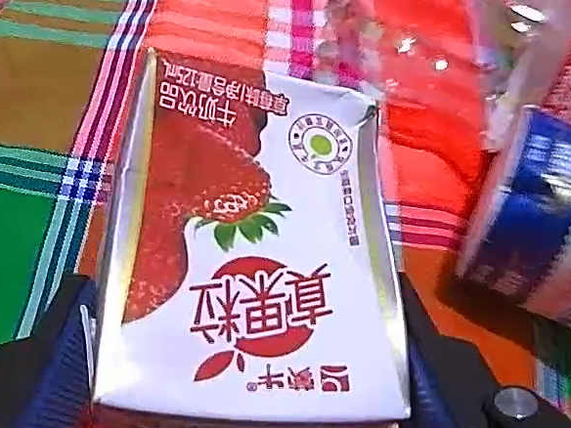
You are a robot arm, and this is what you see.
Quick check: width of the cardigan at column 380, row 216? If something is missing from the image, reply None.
None
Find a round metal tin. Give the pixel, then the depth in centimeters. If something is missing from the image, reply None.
None
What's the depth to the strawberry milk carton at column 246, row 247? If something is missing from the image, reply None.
10.2 centimeters
